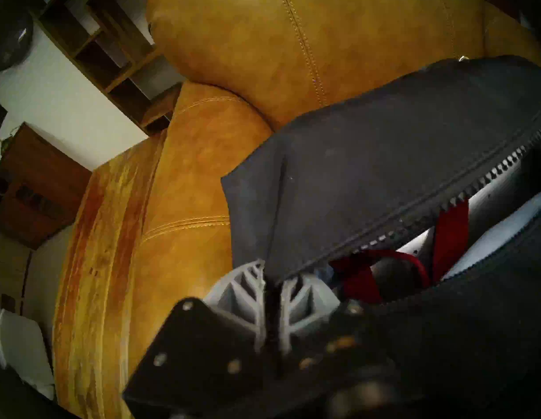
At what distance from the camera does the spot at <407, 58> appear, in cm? 32.5 centimetres from the camera.
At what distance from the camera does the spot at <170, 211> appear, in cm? 30.5 centimetres from the camera.
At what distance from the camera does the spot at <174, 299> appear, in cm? 23.7 centimetres from the camera.
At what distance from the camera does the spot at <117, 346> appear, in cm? 46.9 centimetres from the camera.
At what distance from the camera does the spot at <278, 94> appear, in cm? 39.6 centimetres from the camera.
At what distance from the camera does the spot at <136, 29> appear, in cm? 97.3 centimetres from the camera.
